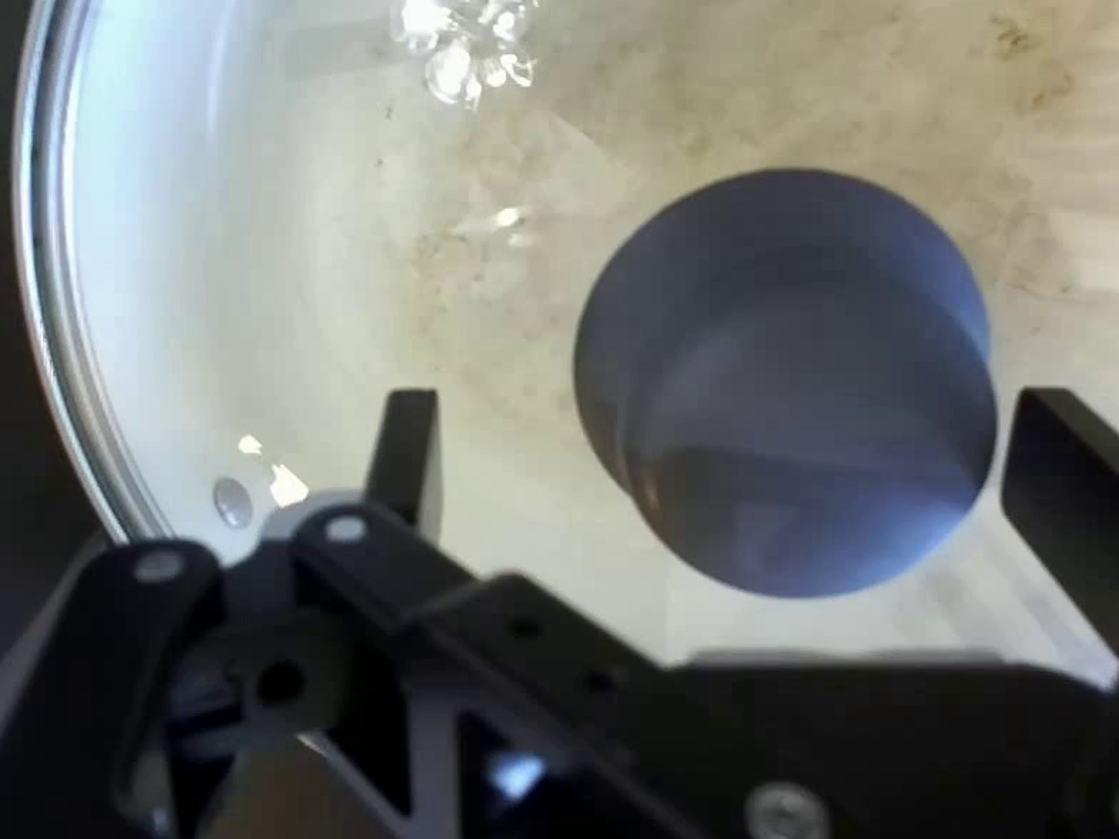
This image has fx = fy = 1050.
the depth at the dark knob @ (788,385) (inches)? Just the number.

5.5

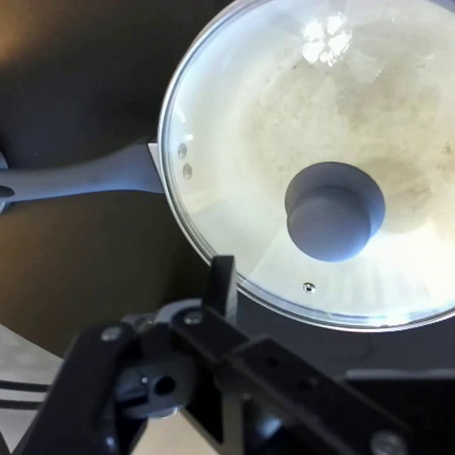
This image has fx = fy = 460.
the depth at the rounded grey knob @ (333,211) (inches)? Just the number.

10.9

